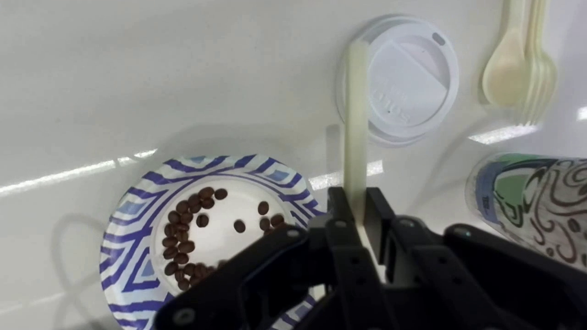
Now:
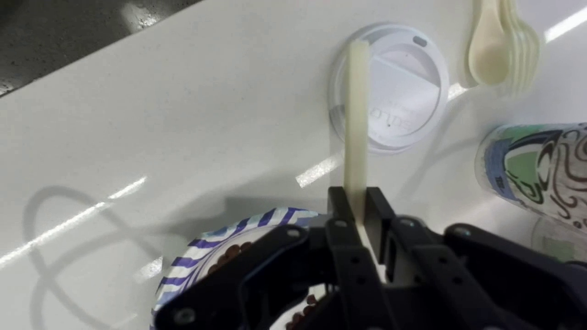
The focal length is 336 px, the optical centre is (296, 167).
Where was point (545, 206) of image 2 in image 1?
[523, 230]
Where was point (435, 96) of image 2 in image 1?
[441, 97]
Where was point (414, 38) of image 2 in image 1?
[434, 35]
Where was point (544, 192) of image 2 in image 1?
[525, 215]
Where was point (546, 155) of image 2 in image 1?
[536, 178]
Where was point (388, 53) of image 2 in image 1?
[405, 42]
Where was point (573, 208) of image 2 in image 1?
[548, 233]
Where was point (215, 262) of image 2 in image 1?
[188, 197]
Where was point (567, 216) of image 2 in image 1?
[542, 242]
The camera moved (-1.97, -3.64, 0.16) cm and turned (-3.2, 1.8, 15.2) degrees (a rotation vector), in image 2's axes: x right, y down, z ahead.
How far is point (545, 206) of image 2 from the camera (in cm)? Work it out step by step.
Same point in image 1: (523, 230)
Lens distortion: small
Without the rotation = (523, 230) rotated by (3.2, -1.8, -15.2) degrees = (513, 151)
Disparity in y = 151 - 206 = -55 px
Pixels from centre = 151 - 167 = -16 px
Depth = (focal length * move down - pixels from centre * move ahead) / disparity = (336 * (-3.64) - (-16) * 0.16) / (-55) = (-1223.04 - (-2.56)) / (-55) = -1220.48 / (-55) = 22.2 cm
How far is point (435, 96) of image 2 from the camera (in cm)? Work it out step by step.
Same point in image 1: (441, 97)
Lens distortion: small
Without the rotation = (441, 97) rotated by (3.2, -1.8, -15.2) degrees = (405, 44)
Disparity in y = 44 - 96 = -52 px
Pixels from centre = 44 - 167 = -123 px
Depth = (focal length * move down - pixels from centre * move ahead) / disparity = (336 * (-3.64) - (-123) * 0.16) / (-52) = (-1223.04 - (-19.68)) / (-52) = -1203.36 / (-52) = 23.1 cm
